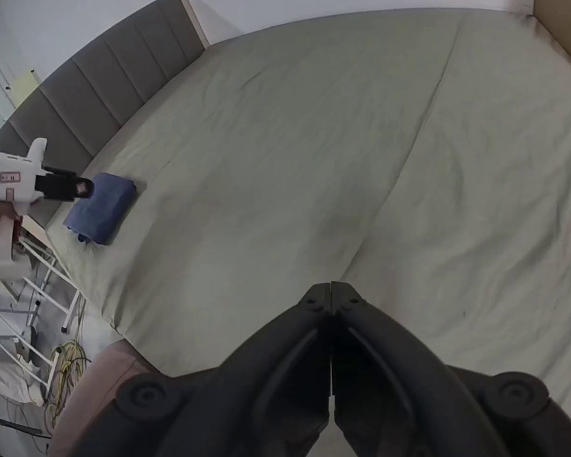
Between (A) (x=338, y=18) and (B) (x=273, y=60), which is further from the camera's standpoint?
(A) (x=338, y=18)

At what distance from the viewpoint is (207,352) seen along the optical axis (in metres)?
0.309

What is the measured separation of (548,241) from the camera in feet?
0.669

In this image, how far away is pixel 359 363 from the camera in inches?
3.08

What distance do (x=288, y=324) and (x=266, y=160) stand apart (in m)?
0.383

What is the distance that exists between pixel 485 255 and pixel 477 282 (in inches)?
1.35

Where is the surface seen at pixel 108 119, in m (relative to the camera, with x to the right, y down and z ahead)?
(-0.707, -0.375, 0.838)

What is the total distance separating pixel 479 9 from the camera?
0.513 meters

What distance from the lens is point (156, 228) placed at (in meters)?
0.458

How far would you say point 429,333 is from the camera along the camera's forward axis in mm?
229

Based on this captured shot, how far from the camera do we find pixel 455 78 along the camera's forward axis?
38.0 centimetres

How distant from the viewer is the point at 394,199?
1.031ft

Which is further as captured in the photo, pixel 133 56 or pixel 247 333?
pixel 133 56

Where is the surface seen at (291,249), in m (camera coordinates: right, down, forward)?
(0.007, 0.026, 0.337)

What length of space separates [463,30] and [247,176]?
0.699 m

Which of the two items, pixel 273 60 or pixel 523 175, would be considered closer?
pixel 523 175

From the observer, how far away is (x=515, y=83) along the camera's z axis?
31.9 centimetres

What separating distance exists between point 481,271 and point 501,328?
67mm

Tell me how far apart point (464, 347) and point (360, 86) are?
48.2 centimetres

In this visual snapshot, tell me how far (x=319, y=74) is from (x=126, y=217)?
0.538 meters

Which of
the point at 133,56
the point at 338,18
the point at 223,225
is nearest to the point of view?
the point at 223,225

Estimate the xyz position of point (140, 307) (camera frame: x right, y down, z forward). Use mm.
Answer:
(-231, 133, 383)

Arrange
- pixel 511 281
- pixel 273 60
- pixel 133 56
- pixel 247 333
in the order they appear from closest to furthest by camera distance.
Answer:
1. pixel 511 281
2. pixel 247 333
3. pixel 273 60
4. pixel 133 56
